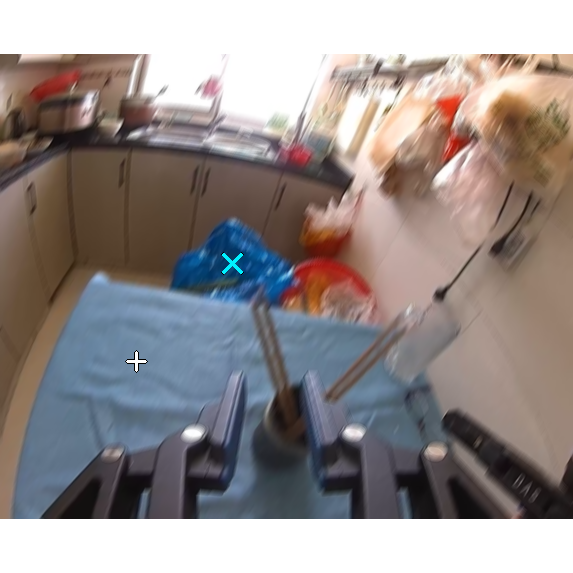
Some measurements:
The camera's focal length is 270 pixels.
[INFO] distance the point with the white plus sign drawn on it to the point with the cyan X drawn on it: 0.501 m
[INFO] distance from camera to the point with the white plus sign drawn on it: 0.336 m
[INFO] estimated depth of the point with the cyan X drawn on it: 0.803 m
